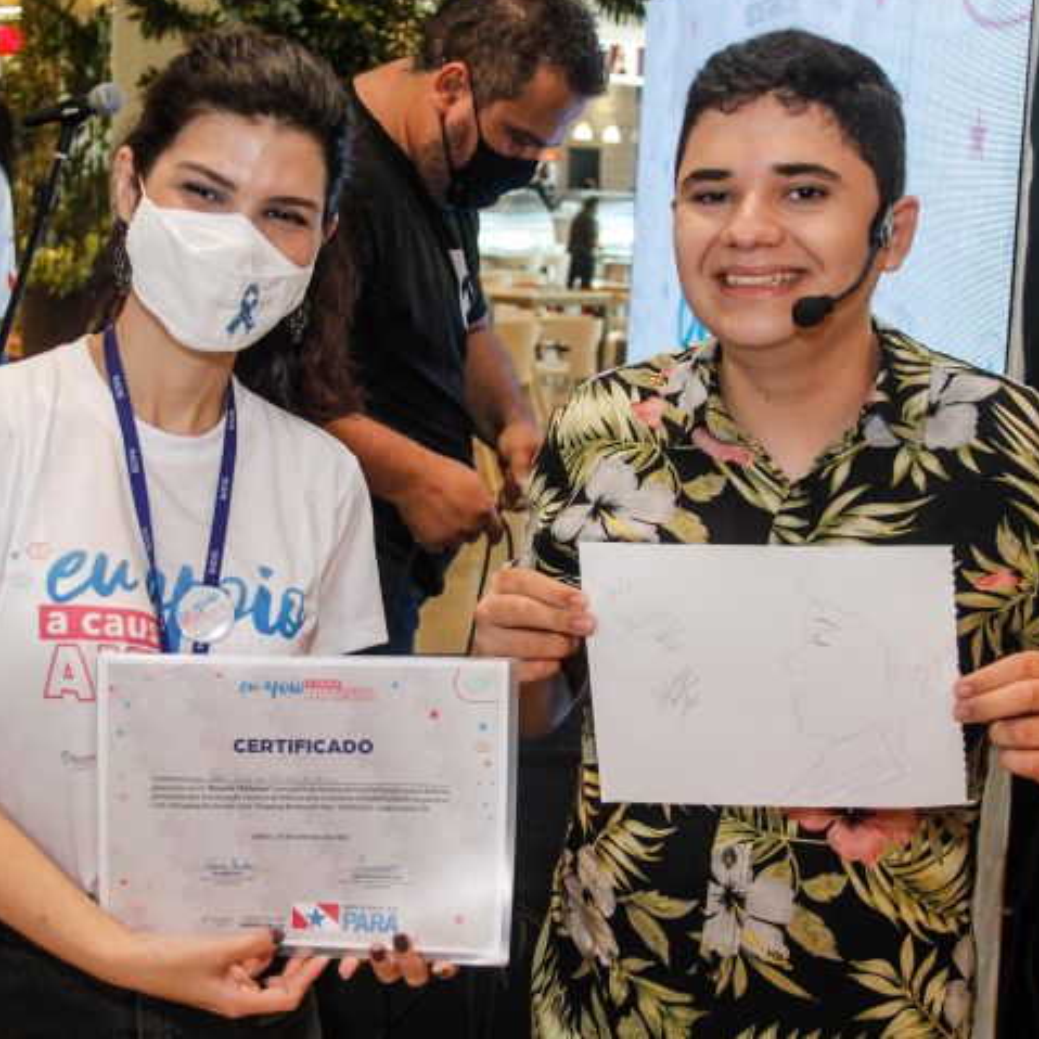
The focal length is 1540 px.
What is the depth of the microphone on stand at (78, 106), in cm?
275.4
